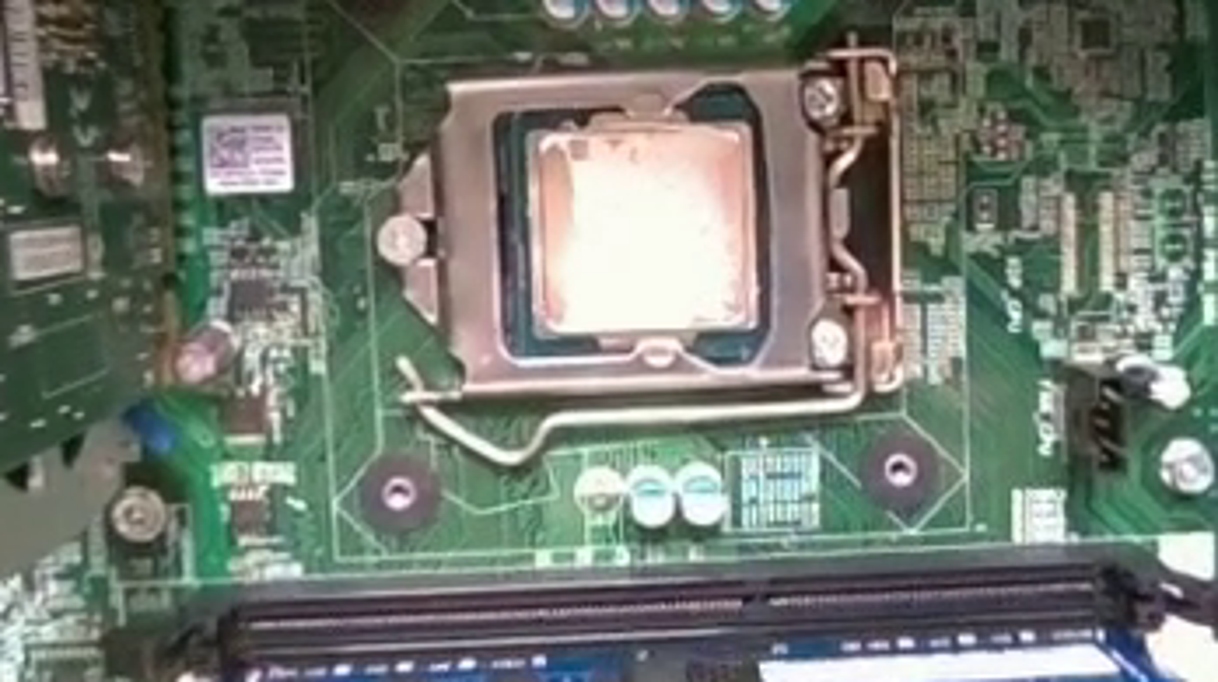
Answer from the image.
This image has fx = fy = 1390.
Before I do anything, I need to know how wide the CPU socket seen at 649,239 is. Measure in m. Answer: 0.051
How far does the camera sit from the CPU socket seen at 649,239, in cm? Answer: 20.0
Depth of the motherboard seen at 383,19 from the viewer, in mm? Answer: 201
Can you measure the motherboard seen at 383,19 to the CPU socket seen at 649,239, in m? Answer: 0.050
